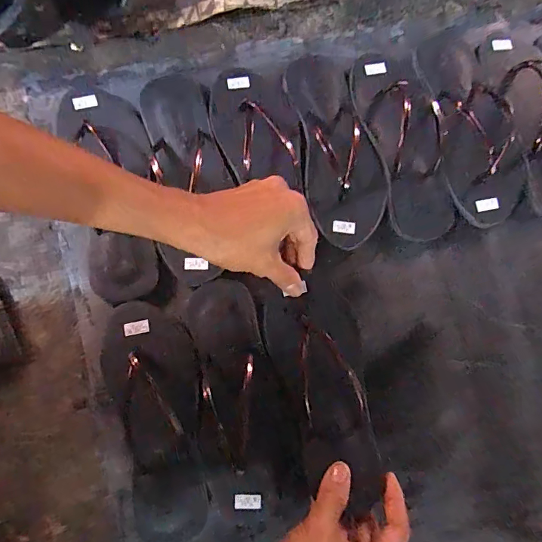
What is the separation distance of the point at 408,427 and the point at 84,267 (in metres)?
0.367

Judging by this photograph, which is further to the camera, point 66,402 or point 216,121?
point 216,121

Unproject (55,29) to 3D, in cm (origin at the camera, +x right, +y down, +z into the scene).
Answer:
(-24.9, -27.9, 50.5)

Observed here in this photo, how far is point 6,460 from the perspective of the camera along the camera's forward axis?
1.379ft

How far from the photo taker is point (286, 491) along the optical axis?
1.332ft

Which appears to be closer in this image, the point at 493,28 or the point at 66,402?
the point at 66,402

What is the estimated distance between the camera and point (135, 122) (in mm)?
482

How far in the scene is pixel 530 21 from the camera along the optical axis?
54.8cm

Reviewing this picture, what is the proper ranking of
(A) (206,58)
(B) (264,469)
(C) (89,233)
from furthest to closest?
1. (A) (206,58)
2. (C) (89,233)
3. (B) (264,469)

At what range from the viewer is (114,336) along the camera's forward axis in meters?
0.445

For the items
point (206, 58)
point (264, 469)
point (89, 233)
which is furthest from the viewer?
point (206, 58)

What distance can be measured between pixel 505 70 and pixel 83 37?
0.499 m

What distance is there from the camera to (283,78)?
502 millimetres

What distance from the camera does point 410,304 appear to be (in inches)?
18.56

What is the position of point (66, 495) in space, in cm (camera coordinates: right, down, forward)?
(-19.5, 21.4, 41.6)

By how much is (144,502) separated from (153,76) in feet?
1.476

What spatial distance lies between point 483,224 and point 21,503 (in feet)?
1.798

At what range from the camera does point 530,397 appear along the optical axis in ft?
1.508

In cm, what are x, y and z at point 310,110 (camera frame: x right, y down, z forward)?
(4.4, -18.1, 49.3)

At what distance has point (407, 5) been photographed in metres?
0.544

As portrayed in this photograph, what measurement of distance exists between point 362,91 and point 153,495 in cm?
48.1

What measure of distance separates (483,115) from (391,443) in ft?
1.225

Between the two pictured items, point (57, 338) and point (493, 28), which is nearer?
point (57, 338)
